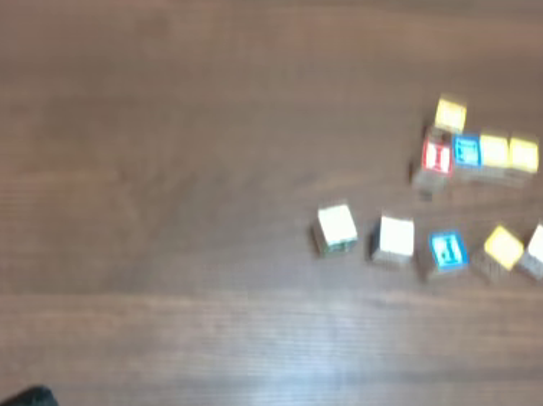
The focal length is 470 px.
The width across the O-faced cube @ <333, 226> works out to 37 mm.
The blue block @ <448, 252> sits 414 mm from the camera.
